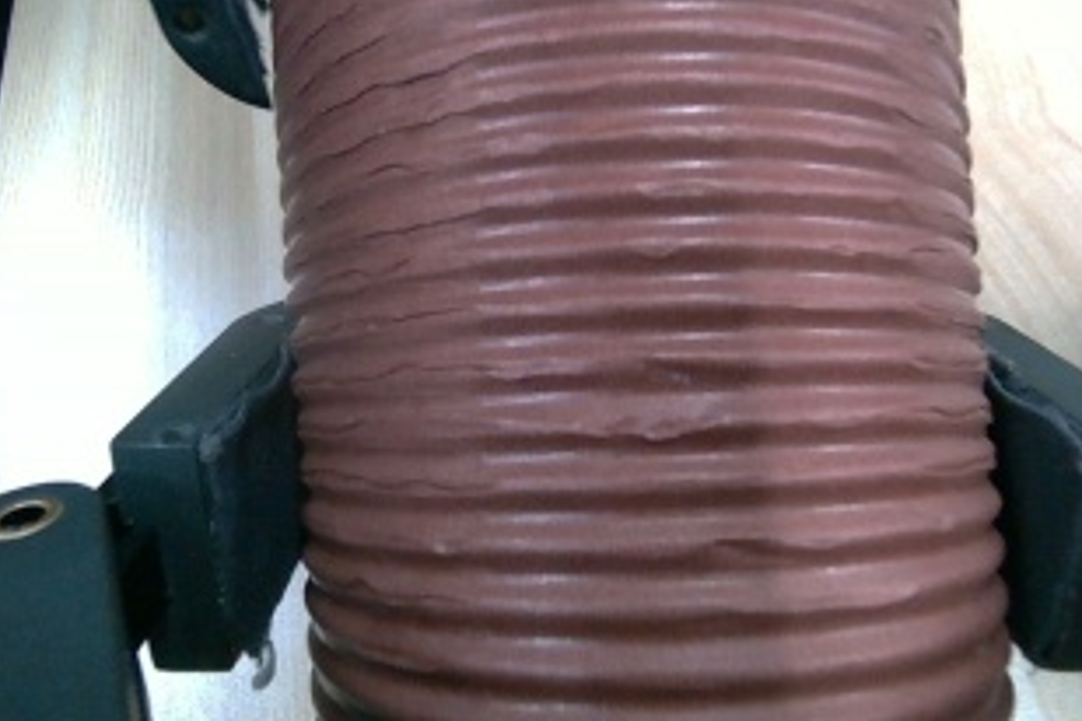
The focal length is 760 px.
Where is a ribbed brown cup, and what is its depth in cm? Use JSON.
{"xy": [632, 232], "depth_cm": 5.7}
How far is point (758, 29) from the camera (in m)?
0.059
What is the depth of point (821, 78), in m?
0.060
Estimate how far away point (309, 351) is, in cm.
7.3
